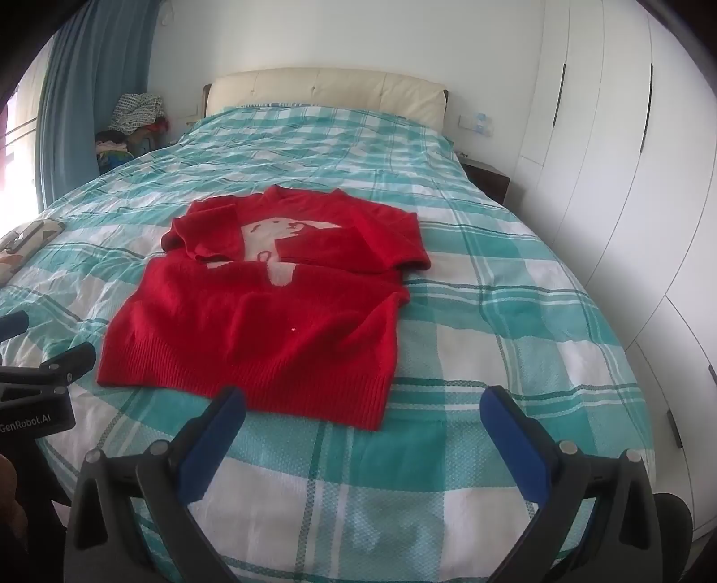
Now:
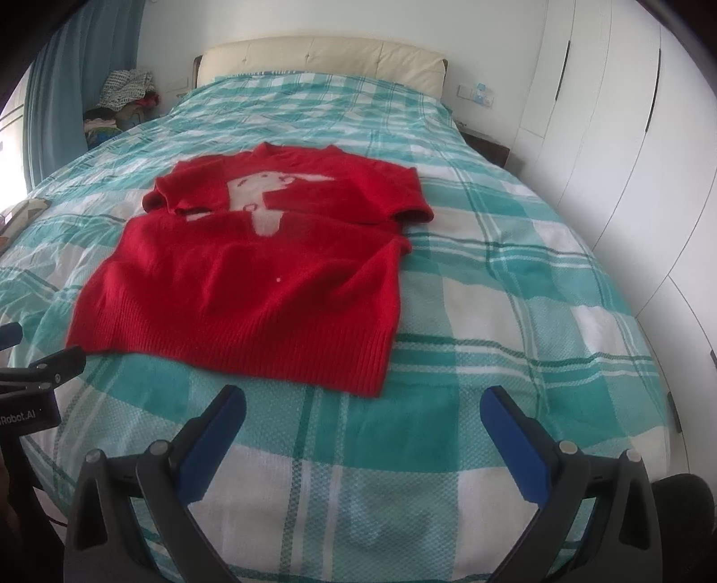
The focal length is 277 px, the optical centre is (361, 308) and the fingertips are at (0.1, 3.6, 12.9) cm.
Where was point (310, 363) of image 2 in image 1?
[322, 403]
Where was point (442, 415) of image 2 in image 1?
[432, 445]
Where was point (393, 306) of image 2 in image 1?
[391, 354]
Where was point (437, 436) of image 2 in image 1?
[427, 462]
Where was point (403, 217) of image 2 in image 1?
[403, 266]
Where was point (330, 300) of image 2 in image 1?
[338, 349]
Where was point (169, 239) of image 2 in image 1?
[191, 284]
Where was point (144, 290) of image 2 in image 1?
[171, 333]
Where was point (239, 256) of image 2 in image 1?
[257, 305]
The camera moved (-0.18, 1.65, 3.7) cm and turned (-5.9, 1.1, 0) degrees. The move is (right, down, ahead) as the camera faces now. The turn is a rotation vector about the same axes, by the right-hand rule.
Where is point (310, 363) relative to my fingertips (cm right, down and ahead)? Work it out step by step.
In image 1: (322, 403)
Lens distortion: small
With the camera's turn undone = (322, 403) rotated by (5.9, -1.1, 0) degrees = (318, 372)
Parallax in y = 372 - 363 = 9 px, too small to triangulate
Estimated depth ≈ 17.4 cm
Right of the camera = (x - centre x) × depth / focal length = (310 - 361) × 17.4 / 277 = -3.2 cm
Down from the camera = (y - centre y) × depth / focal length = (363 - 308) × 17.4 / 277 = 3.5 cm
Offset = (right, down, depth) - fingertips = (-3.2, 3.5, 17.4) - (0.1, 3.6, 12.9) = (-3.3, -0.1, 4.5) cm
Would closing now pinch that exact spot? no
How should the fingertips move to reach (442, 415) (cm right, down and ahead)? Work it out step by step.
In image 1: (432, 445)
Lens distortion: too large to triangulate
Estimated depth ≈ 16.3 cm
Right of the camera ≈ 5.2 cm
Down from the camera ≈ 6.9 cm
Offset = (right, down, depth) - fingertips = (5.2, 6.9, 16.3) - (0.1, 3.6, 12.9) = (5.1, 3.3, 3.4) cm
Would closing now pinch that exact spot? no
